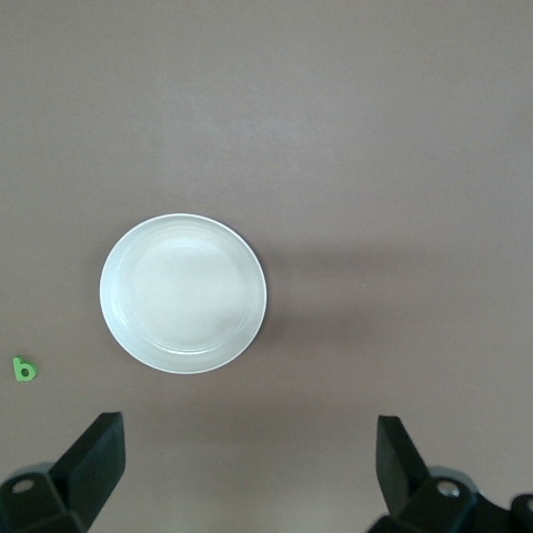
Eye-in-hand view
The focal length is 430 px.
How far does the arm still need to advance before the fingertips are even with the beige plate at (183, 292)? about 14.7 in
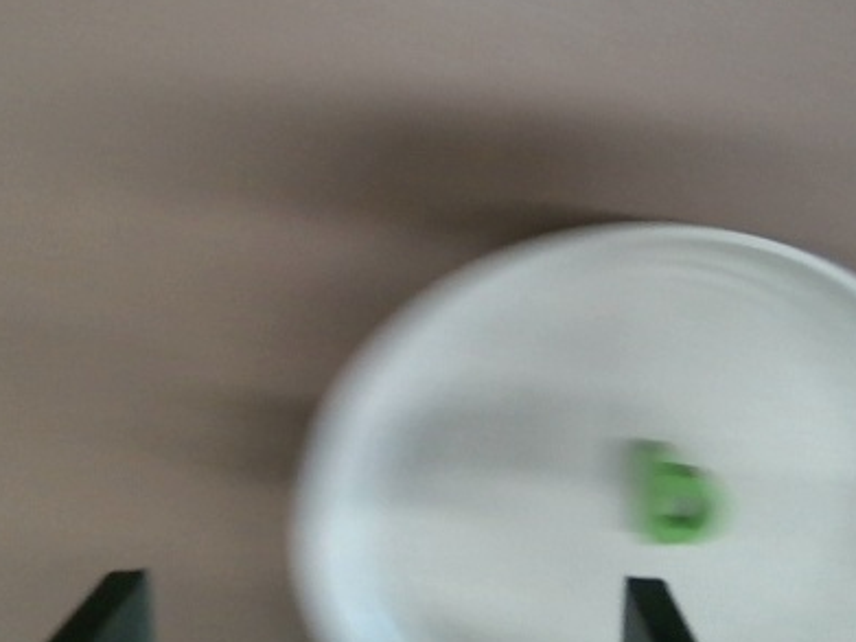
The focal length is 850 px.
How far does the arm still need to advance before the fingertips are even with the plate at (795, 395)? about 3.4 in
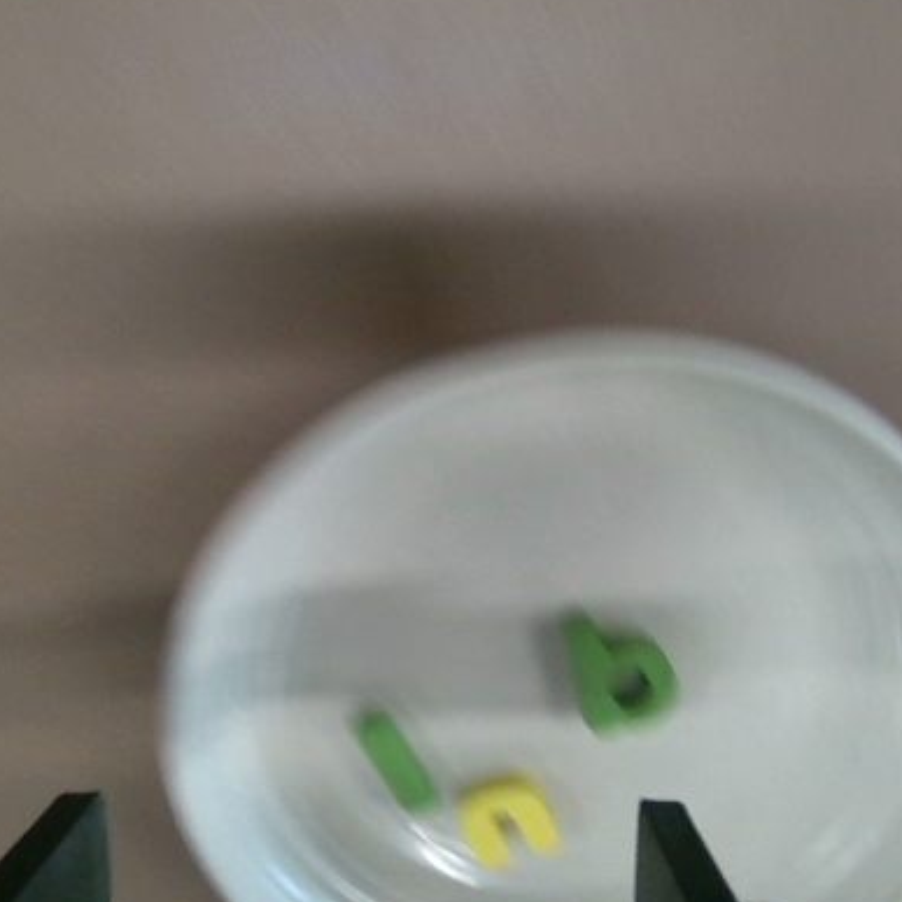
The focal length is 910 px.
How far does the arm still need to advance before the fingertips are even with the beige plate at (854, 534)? about 2.1 in
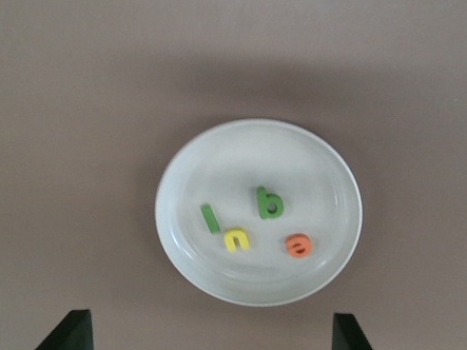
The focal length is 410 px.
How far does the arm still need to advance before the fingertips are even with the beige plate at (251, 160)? about 9.3 in
